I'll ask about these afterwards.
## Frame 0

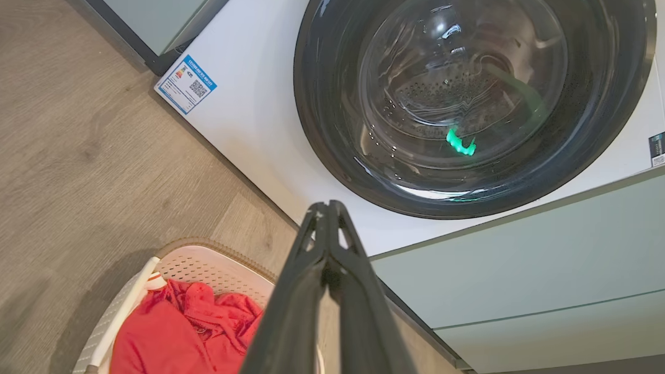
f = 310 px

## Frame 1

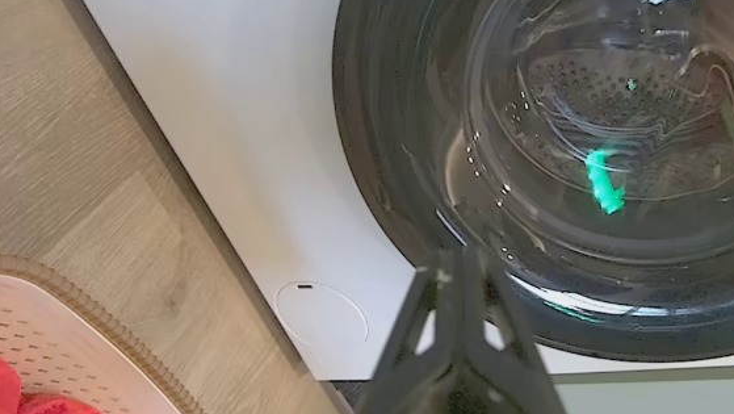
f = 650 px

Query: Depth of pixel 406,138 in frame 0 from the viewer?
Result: About 54.2 cm.
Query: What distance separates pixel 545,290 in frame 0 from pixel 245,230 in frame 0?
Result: About 78.3 cm.
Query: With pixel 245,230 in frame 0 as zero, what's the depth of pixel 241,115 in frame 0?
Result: About -9.2 cm.
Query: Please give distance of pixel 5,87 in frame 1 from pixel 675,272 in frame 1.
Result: About 57.9 cm.
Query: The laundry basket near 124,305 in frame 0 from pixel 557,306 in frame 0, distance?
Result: About 101.5 cm.
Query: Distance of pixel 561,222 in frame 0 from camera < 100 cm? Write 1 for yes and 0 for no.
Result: 1
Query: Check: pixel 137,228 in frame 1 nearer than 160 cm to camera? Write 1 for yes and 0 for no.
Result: 1
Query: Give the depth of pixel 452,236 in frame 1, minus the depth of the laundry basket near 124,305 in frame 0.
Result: 26.6 cm.
